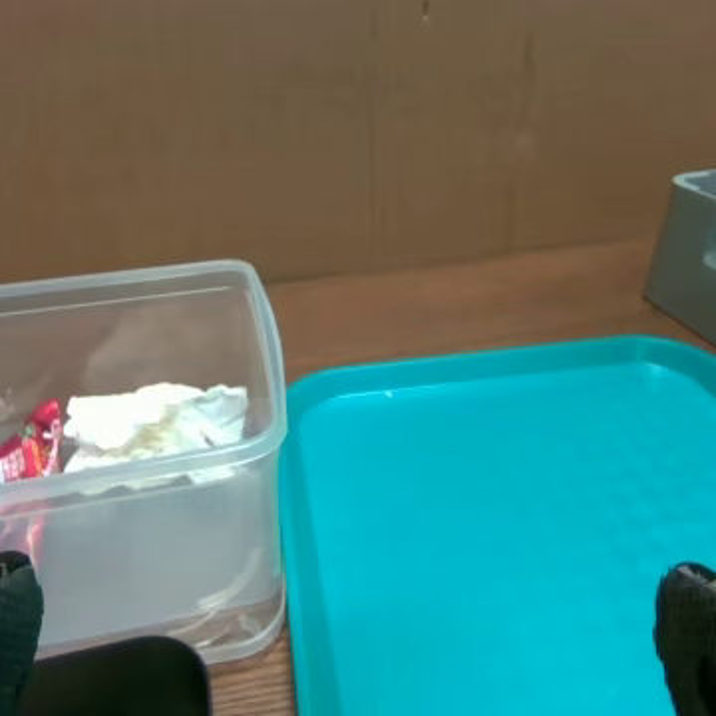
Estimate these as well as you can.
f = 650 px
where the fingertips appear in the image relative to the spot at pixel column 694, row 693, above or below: above
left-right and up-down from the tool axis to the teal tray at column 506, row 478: 8.7 centimetres right, 14.8 centimetres down
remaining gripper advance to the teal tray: 22.7 centimetres
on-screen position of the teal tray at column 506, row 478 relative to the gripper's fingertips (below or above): above
